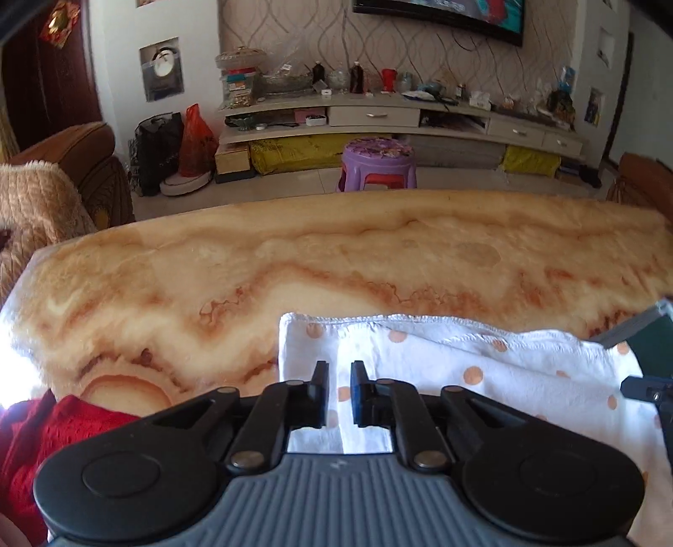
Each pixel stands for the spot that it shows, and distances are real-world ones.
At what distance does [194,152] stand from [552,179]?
2.33 meters

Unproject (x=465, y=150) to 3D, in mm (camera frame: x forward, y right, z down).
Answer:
(1595, 725, -815)

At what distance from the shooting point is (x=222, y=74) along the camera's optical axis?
1252 millimetres

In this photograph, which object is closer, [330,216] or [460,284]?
[460,284]

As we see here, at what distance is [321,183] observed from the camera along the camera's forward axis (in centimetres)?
145.1

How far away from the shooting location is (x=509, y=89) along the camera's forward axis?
5.342 ft

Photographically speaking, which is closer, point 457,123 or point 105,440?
point 105,440

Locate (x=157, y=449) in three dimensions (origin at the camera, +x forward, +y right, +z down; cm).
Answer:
(5.5, -4.2, 3.6)

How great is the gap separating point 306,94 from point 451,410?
5.530 ft

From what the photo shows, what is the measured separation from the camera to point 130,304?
0.808 feet

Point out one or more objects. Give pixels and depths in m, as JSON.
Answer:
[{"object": "marble table", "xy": [295, 269], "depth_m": 0.282}]

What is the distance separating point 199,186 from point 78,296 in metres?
1.35

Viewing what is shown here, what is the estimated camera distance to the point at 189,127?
52.48 inches

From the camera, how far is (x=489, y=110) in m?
1.46

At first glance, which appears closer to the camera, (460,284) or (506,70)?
(460,284)

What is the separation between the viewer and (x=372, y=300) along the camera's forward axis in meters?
0.26

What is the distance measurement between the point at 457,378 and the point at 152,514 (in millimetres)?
168

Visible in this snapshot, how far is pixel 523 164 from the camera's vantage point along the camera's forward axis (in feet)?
5.54
